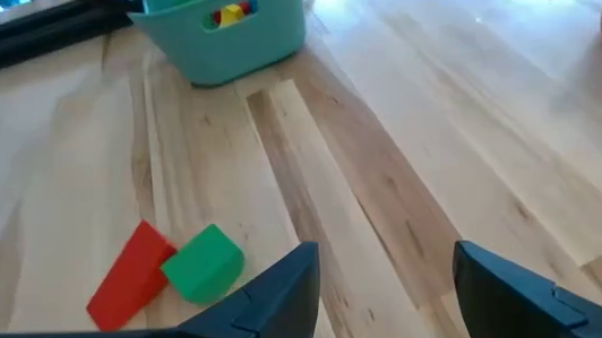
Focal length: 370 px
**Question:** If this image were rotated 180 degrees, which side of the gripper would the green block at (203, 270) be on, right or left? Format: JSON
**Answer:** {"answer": "right"}

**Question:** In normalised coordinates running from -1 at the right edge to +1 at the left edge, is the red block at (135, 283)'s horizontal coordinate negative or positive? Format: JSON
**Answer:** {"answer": "positive"}

